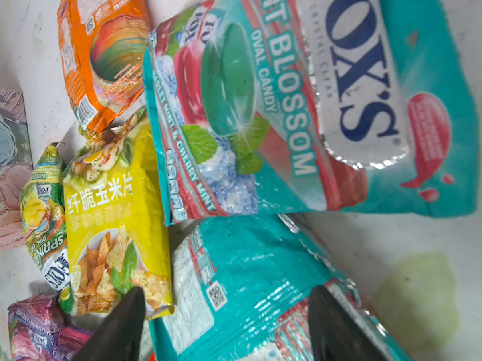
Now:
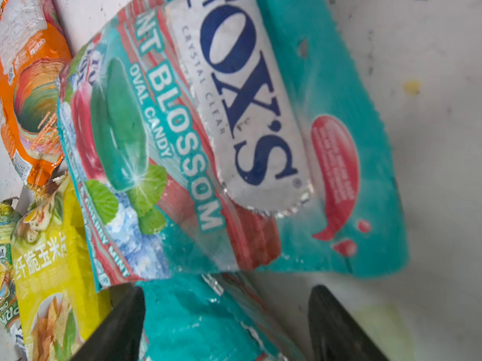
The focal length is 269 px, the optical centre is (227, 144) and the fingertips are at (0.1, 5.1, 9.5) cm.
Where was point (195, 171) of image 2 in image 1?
[296, 126]
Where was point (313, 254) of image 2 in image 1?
[399, 198]
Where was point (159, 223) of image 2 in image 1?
[256, 165]
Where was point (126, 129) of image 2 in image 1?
[237, 85]
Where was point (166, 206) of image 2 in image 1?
[264, 153]
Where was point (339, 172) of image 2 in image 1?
[431, 137]
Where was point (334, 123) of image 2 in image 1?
[432, 100]
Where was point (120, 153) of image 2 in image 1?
[228, 104]
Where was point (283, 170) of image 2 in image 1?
[385, 131]
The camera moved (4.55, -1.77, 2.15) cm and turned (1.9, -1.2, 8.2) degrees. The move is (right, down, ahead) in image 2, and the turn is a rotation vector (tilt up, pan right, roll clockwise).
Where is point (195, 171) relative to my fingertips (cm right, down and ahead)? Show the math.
Match in image 1: (296, 126)
Lens distortion: small
Without the rotation = (296, 126) rotated by (-1.9, 1.2, -8.2) degrees = (299, 125)
Shift in x = 299 - 195 = 104 px
Pixels from centre = 299 - 227 = 72 px
Depth = (focal length * move right - pixels from centre * move ahead) / shift = (269 * 4.55 - 72 * 2.15) / 104 = (1223.95 - 154.8) / 104 = 1069.15 / 104 = 10.3 cm
Right of the camera = (x - centre x) * depth / focal length = (195 - 227) * 10.3 / 269 = -1.2 cm
Down from the camera = (y - centre y) * depth / focal length = (171 - 144) * 10.3 / 269 = 1.0 cm
From the fingertips = (right, down, depth) - fingertips = (-1.2, 1.0, 10.3) - (0.1, 5.1, 9.5) = (-1.3, -4.1, 0.8) cm
Between the fingers? no
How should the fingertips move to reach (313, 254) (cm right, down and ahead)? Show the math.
Match in image 1: (399, 198)
Lens distortion: small
Without the rotation = (399, 198) rotated by (-1.9, 1.2, -8.2) degrees = (415, 182)
Shift in x = 415 - 313 = 102 px
Pixels from centre = 415 - 227 = 188 px
Depth = (focal length * move right - pixels from centre * move ahead) / shift = (269 * 4.55 - 188 * 2.15) / 102 = (1223.95 - 404.2) / 102 = 819.75 / 102 = 8.0 cm
Right of the camera ~ 2.6 cm
Down from the camera ~ 3.0 cm
From the fingertips = (right, down, depth) - fingertips = (2.6, 3.0, 8.0) - (0.1, 5.1, 9.5) = (2.5, -2.1, -1.5) cm
Between the fingers? no
